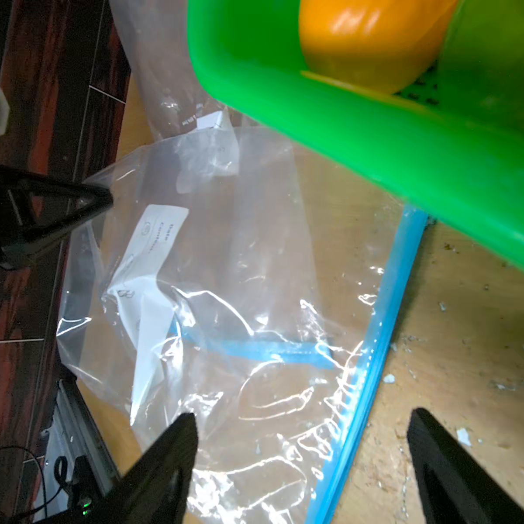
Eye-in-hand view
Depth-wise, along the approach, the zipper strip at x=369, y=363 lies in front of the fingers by 5.5 centimetres.
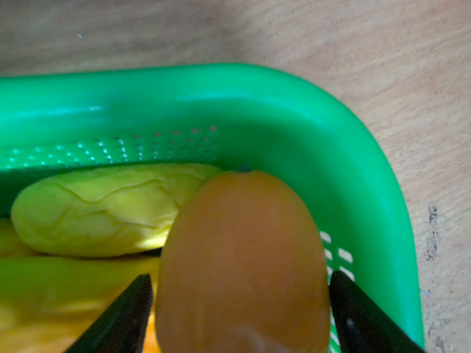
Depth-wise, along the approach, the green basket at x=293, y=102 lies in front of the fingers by 2.0 centimetres.
